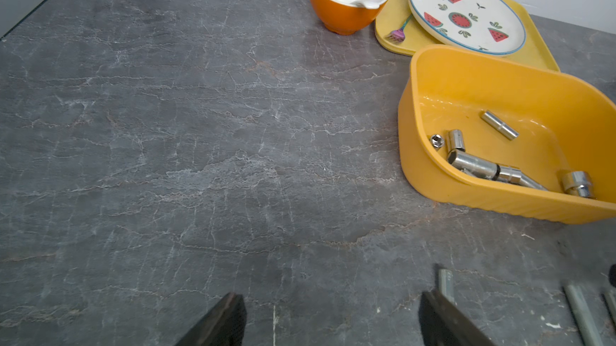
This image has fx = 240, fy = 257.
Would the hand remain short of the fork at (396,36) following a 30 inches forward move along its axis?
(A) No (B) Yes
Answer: (A)
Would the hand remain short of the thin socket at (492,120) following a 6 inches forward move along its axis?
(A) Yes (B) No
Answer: (A)
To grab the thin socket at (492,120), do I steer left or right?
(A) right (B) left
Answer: (A)
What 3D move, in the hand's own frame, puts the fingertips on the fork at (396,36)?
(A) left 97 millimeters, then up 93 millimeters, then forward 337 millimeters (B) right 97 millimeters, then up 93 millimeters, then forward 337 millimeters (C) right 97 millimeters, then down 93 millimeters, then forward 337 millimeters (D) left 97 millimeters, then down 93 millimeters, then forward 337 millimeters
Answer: (B)
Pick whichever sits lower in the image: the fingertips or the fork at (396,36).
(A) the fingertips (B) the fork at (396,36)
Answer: (A)
